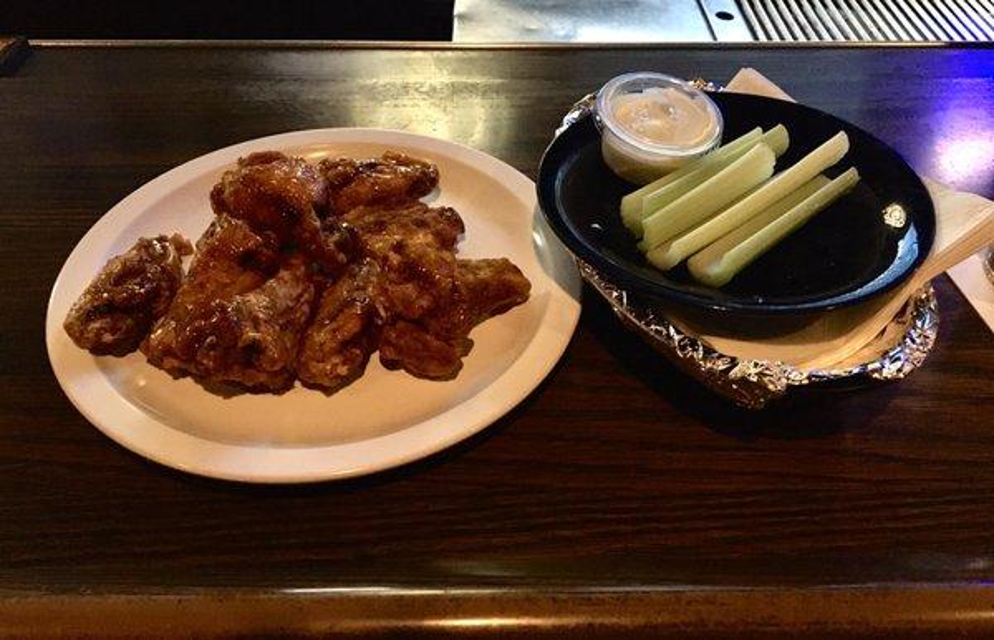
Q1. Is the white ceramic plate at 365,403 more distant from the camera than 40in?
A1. No.

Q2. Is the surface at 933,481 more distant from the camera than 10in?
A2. Yes.

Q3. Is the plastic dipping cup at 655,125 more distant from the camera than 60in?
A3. No.

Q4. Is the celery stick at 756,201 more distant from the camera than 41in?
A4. No.

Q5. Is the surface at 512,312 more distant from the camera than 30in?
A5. No.

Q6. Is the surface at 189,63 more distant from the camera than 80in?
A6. No.

